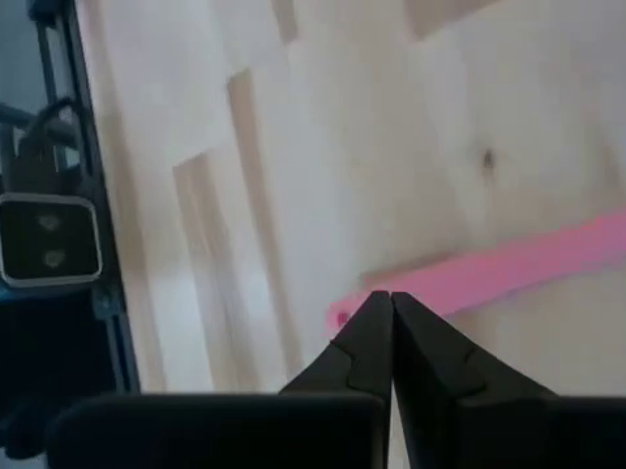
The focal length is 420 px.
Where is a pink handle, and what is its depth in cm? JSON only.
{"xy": [459, 284], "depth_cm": 14.1}
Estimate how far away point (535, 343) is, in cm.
13.0
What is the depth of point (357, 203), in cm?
15.9
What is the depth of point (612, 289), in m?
0.120
